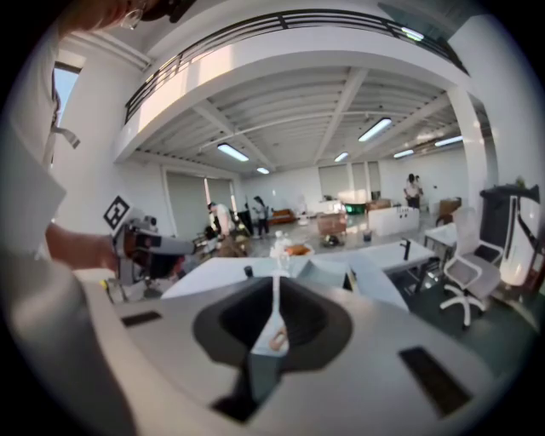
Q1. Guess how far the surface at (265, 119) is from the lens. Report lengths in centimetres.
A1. 210.5

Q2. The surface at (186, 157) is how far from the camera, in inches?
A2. 115.3

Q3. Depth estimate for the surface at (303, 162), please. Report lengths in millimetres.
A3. 4902

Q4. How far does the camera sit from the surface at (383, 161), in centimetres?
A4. 418.7

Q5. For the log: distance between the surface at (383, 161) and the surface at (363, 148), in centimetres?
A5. 119.4

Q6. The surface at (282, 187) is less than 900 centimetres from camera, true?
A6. yes

